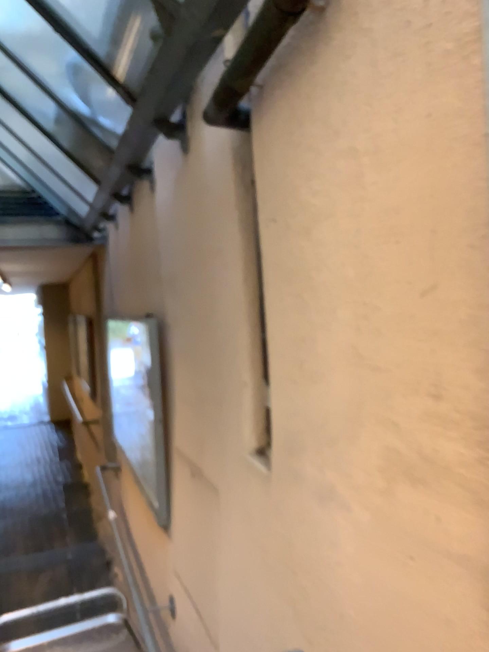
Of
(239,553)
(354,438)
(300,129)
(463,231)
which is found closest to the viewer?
(463,231)

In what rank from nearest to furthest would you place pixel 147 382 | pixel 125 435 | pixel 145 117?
pixel 145 117, pixel 147 382, pixel 125 435

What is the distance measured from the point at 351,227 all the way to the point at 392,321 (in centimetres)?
18

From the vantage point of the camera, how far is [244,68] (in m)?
1.05

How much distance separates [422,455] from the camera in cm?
74

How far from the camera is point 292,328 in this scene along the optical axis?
1126 mm

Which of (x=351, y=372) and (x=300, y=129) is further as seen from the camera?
(x=300, y=129)

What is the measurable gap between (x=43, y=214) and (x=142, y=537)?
2829 millimetres

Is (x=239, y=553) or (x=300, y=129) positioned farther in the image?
(x=239, y=553)

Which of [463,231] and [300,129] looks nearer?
[463,231]

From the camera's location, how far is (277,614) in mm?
1291

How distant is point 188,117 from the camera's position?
5.63 ft

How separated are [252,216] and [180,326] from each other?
0.80 m

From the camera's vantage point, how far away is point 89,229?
420 centimetres

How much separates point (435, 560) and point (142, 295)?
228 centimetres

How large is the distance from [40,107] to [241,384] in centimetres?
176

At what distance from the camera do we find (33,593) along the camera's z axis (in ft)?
13.4

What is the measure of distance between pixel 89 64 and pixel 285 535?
1.52m

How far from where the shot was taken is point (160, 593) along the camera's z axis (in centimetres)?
244

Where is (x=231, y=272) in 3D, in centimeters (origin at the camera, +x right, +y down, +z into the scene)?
(-4, -14, 150)

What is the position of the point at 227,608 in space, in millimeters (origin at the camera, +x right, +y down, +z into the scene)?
(-56, 853, 1647)

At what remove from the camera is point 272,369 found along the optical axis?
4.13 ft

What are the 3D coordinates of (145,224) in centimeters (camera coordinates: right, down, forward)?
(-48, -48, 264)
